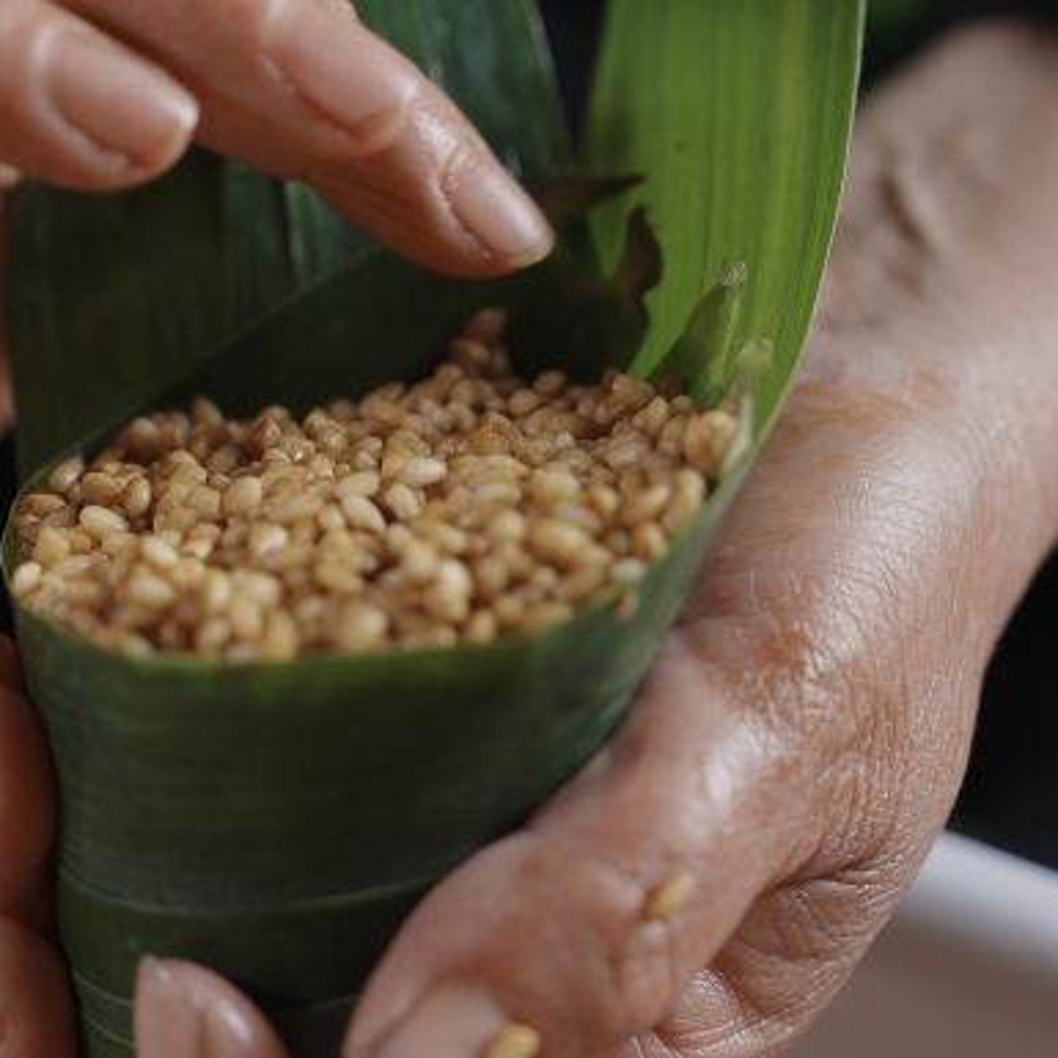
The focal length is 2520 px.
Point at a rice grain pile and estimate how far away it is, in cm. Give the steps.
Position in the image: (369, 515)
Edges: (17, 570), (721, 460)
Span in the image = sqrt((721 - 17)**2 + (570 - 460)**2) = 713 px
Physical span ~ 6.3 cm
Distance = focal length * physical span / span in the image = 2520 * 6.3 / 713 = 22.3 cm
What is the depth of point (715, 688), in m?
0.220
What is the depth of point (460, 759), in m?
0.207
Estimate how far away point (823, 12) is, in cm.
24.7
